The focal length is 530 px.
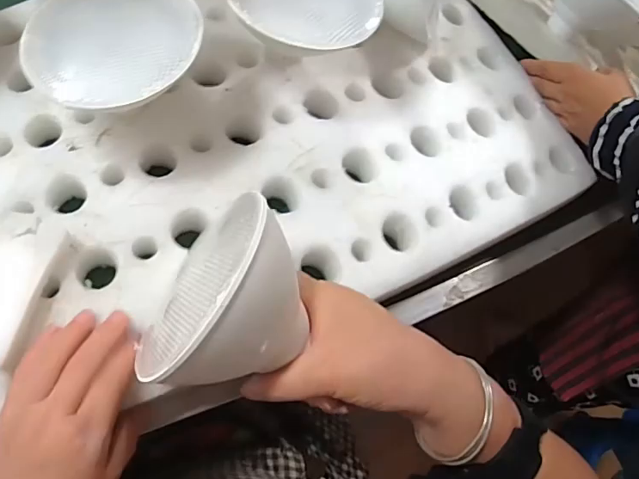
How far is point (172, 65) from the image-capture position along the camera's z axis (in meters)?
0.300

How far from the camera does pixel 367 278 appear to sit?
375 mm

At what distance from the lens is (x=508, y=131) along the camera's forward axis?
46.3cm

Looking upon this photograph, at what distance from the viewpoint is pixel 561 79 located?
0.454m

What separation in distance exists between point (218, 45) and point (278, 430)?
1.216 ft

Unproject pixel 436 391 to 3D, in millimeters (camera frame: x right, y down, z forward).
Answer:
(66, 80, 276)

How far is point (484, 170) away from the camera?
0.435m

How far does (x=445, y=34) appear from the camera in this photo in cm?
49.5

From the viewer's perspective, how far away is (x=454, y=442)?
280 mm

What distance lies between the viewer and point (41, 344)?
0.285 m

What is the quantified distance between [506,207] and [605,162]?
10.3 centimetres

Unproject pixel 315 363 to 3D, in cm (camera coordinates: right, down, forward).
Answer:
(-0.1, 6.4, 27.3)

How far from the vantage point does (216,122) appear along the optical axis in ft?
1.287

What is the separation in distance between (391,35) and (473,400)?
337 millimetres

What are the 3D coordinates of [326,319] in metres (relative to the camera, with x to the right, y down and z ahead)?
(0.004, 0.044, 0.291)
